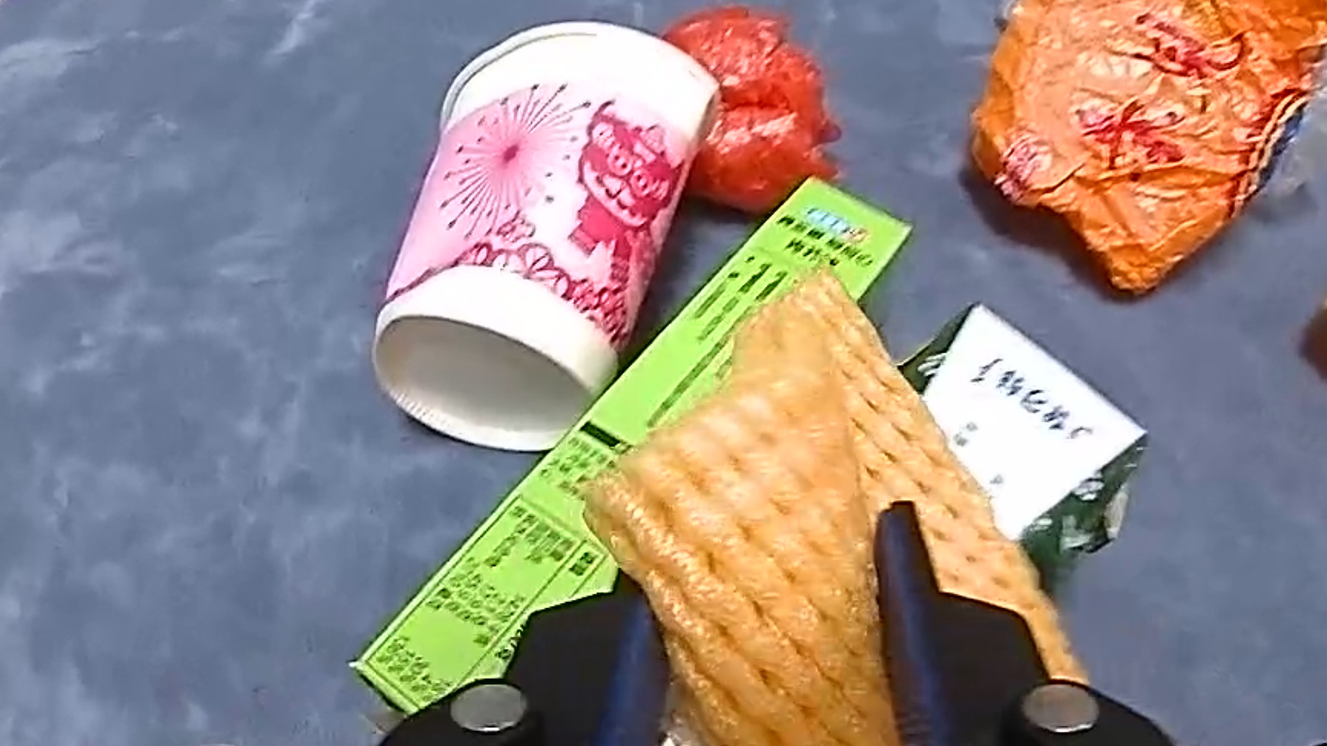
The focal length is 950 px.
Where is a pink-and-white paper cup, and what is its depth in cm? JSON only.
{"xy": [542, 237], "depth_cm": 18.4}
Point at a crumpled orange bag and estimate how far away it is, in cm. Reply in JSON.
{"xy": [1168, 51], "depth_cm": 25.7}
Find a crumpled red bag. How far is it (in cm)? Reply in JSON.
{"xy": [763, 99], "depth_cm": 25.0}
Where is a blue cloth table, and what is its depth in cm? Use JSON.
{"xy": [3, 361], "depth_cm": 20.3}
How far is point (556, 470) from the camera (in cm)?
16.4
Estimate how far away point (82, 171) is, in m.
0.254
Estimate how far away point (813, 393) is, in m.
0.123
